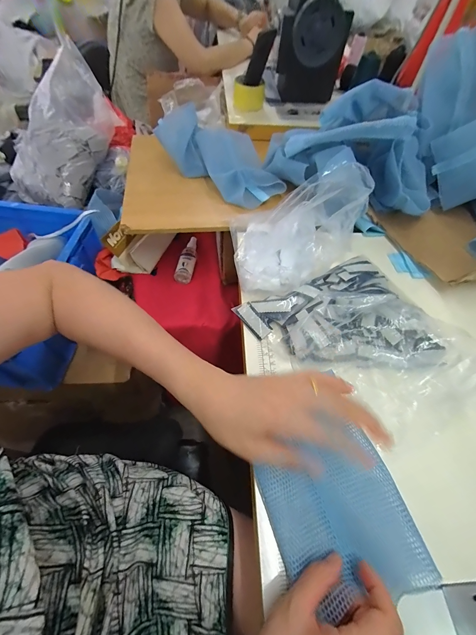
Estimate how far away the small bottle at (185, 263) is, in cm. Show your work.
Opposite edges: (194, 236), (180, 283)
Real span ≈ 11.6 cm
Span in the image = sqrt((194 - 180)^2 + (283 - 236)^2) = 49 px
Focal length ≈ 280 px
Distance from the camera = focal length * real span / span in the image = 280 * 11.6 / 49 = 66.3 cm
